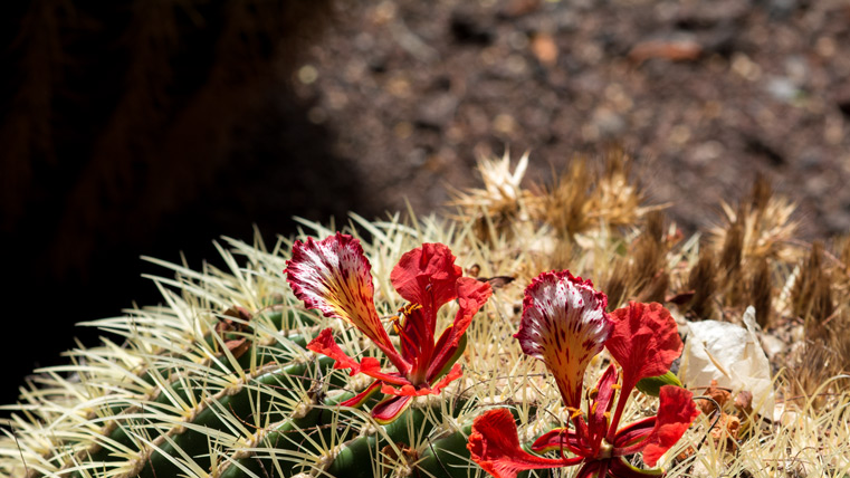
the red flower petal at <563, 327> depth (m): 0.52
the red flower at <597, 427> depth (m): 0.54
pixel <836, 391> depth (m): 0.65
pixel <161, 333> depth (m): 0.66
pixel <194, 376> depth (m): 0.63
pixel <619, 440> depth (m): 0.54
